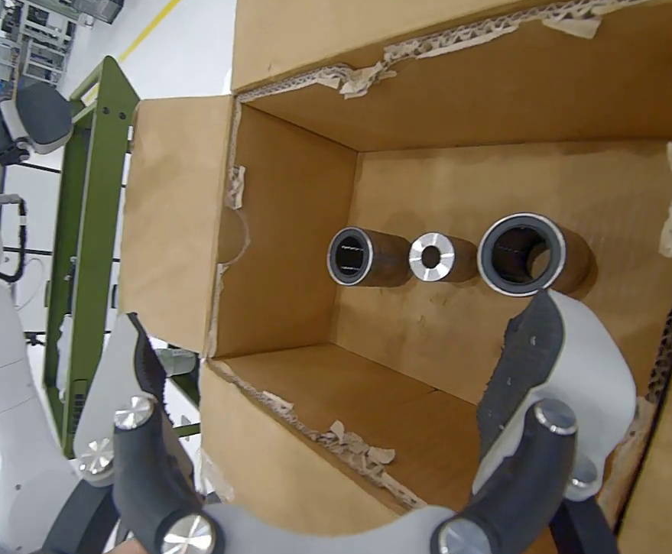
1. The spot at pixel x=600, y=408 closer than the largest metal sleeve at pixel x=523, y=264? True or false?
true
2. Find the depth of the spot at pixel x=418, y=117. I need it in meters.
0.268
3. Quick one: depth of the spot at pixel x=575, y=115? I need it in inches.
8.4
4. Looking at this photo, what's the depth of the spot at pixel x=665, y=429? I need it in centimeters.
10.6
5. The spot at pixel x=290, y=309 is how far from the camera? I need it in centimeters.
37.1
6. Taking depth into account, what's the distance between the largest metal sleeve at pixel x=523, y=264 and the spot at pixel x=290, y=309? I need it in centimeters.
21.9
